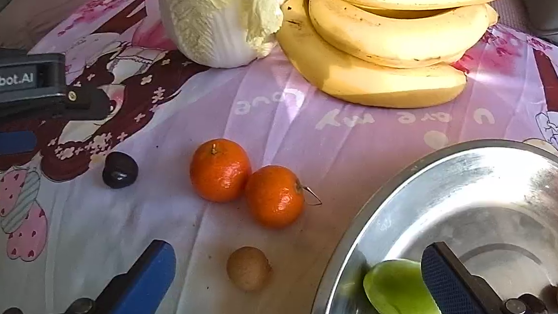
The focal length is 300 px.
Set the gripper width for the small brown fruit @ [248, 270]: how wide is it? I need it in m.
Around 0.025m, I'd say.
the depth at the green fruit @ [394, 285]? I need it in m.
Its depth is about 0.131m.
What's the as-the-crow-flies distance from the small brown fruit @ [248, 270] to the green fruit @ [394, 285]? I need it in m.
I get 0.076m.
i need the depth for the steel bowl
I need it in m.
0.161m from the camera.
